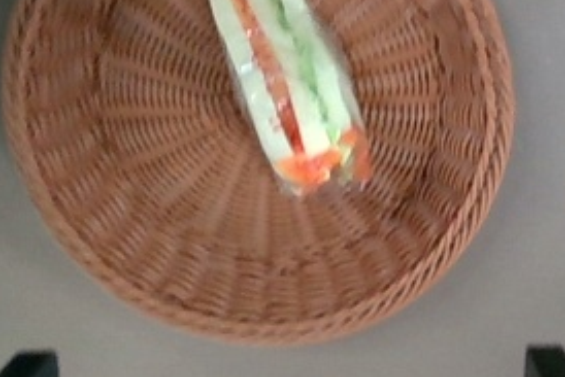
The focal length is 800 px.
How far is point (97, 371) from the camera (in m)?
0.554
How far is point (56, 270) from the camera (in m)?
0.538
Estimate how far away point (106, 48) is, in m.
0.496
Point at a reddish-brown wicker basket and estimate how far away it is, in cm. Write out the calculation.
Position in the image: (149, 178)
Edges: (5, 95), (512, 95)
Apparent size = 512 - 5 = 507 px
True size ≈ 29.8 cm
Distance from the camera = focal length * true size / apparent size = 800 * 29.8 / 507 = 47.0 cm
